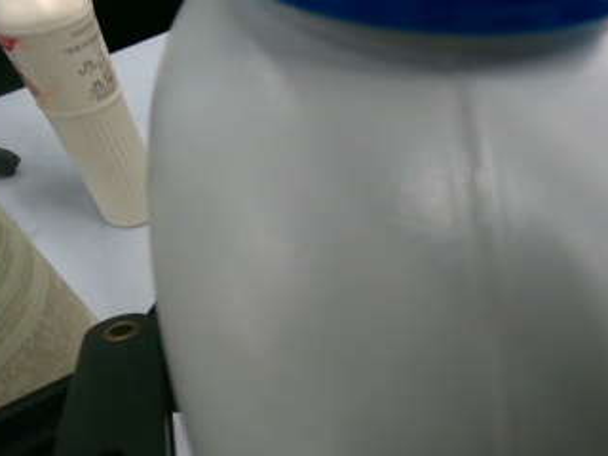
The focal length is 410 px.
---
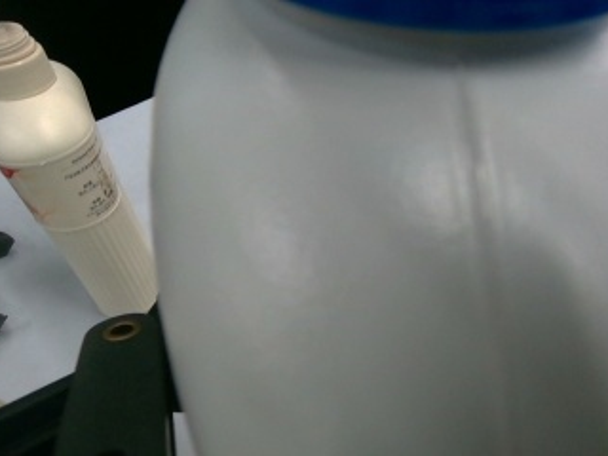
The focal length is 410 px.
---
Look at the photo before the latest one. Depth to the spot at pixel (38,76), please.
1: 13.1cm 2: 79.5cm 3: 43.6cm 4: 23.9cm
4

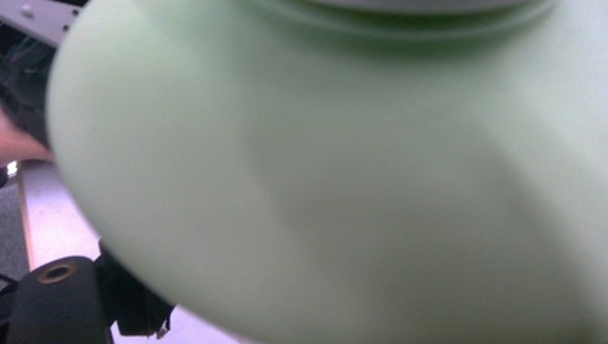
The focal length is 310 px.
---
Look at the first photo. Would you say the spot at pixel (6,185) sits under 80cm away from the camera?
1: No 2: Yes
2

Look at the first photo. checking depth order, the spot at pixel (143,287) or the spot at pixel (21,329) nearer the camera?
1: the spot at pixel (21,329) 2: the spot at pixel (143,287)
1

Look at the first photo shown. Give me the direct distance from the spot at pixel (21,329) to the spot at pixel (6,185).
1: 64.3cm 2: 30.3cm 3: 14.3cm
2

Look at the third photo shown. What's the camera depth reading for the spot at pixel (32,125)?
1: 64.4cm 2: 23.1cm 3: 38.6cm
2

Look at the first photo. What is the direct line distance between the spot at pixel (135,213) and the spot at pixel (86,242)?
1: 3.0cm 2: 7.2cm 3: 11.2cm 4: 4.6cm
4

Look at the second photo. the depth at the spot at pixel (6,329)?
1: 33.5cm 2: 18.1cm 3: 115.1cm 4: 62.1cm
1

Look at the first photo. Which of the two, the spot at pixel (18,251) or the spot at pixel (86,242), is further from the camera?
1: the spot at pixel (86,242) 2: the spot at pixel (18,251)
1

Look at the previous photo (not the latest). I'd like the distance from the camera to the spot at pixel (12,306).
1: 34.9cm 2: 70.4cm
1

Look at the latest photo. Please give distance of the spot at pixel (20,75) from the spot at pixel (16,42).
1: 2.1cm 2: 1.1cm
1

